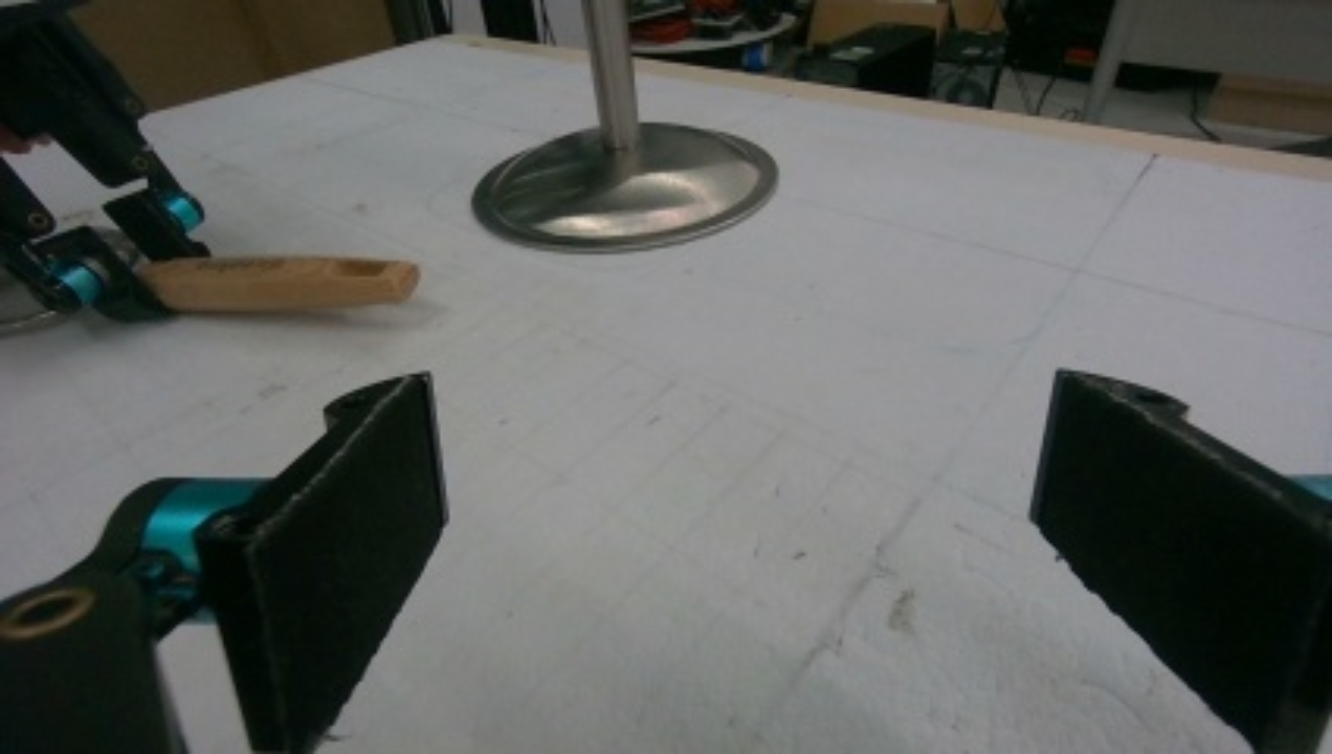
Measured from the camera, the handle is 247 millimetres away.
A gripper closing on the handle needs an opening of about 20 millimetres.
